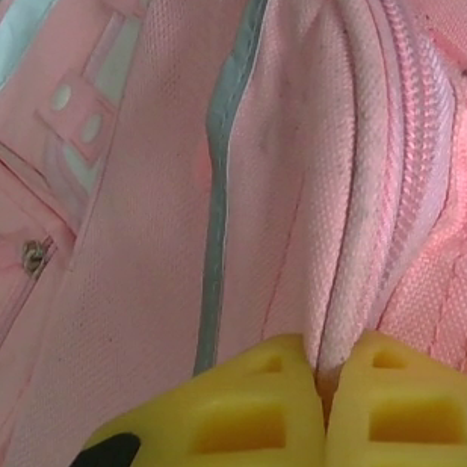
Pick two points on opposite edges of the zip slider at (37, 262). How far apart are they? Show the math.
Actual size: about 1.6 cm
Opposite edges: (37, 241), (37, 278)
Size in the image = 278 - 241 = 37 px
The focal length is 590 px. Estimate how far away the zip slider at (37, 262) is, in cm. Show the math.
Distance = focal length * actual size / size in the image = 590 * 1.6 / 37 = 25.5 cm
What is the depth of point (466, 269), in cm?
10.3
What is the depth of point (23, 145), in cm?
26.6
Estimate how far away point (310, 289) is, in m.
0.08
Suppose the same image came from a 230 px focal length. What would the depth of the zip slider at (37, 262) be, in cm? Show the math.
Distance = focal length * actual size / size in the image = 230 * 1.6 / 37 = 9.9 cm
